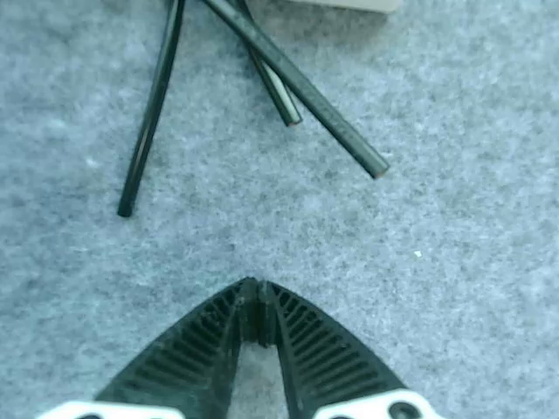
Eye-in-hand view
the spot at x=175, y=79 further than 0.048 meters from cam
Answer:
Yes.
How far does the spot at x=431, y=65 lie from the point of view of this shot?
Answer:
0.13 meters.
Distance of the spot at x=82, y=184 from the lens?
Answer:
0.12 meters.
i need the depth for the spot at x=251, y=15
Answer:
0.12 meters.
Compute the depth of the spot at x=363, y=273 in camera coordinates.
Answer:
0.13 meters.
Tell me the distance from the camera to the spot at x=383, y=75.
Answer:
0.13 meters.
How far back from the lens is the spot at x=109, y=364?
Answer:
0.12 meters.
